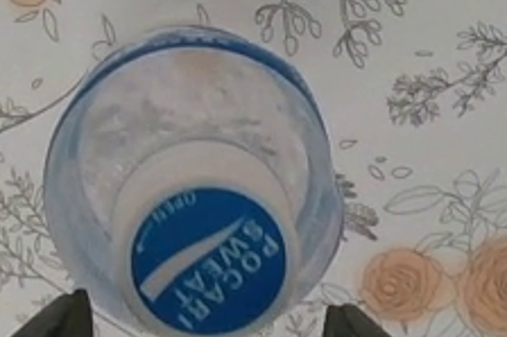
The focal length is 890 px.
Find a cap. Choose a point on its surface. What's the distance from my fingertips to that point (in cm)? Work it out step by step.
Where the fingertips would meet: pixel (206, 317), depth ≈ 14.9 cm
Cap: pixel (204, 240), depth ≈ 13.8 cm
Ahead = object depth - fingertip depth = 13.8 - 14.9 = -1.1 cm
Right of the fingertips ≈ 0.0 cm
Down from the fingertips ≈ -1.3 cm
Straight-line distance = √(ahead² + right² + down²) = √((-1.1)² + 0.0² + (-1.3)²) = 1.7 cm
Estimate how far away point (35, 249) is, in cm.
29.8
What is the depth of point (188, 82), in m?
0.167
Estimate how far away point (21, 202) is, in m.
0.294
